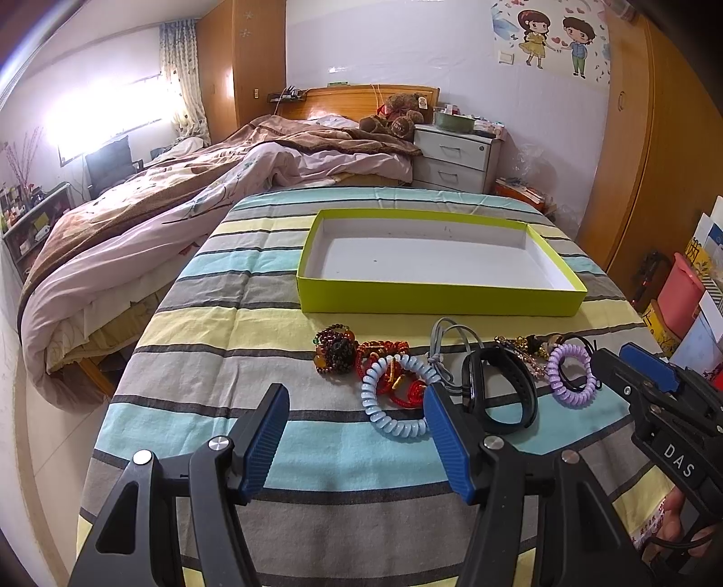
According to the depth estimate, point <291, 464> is 0.136 m from the camera.
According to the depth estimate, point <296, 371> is 0.186 m from the camera.
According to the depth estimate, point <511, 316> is 0.229 m from the camera.
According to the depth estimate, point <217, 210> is 0.600 m from the camera.
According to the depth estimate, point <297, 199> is 0.430 m from the camera.
